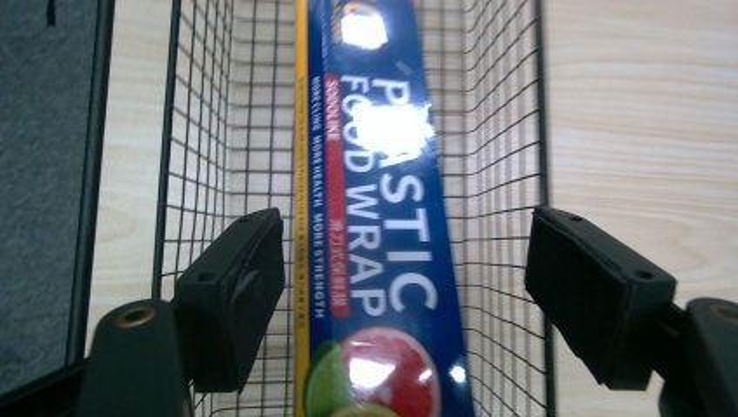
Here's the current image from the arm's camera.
Operator: Report the point-to-point distance between the plastic food wrap box at (x=378, y=216) and the spot at (x=637, y=112). In metres, please. A rough figure will do.
Robot: Best guess: 0.23 meters.
Operator: What distance is there between the spot at (x=221, y=59) and the spot at (x=329, y=362)? In metres, please. A rough figure will do.
Robot: ~0.18 meters
Operator: The spot at (x=194, y=112) or the plastic food wrap box at (x=378, y=216): which one is farther away from the camera?
Robot: The spot at (x=194, y=112) sits farther back.
Operator: Please estimate how far the spot at (x=194, y=112) lies from the spot at (x=498, y=37). In metres, please. A rough figure will do.
Robot: About 0.19 meters.
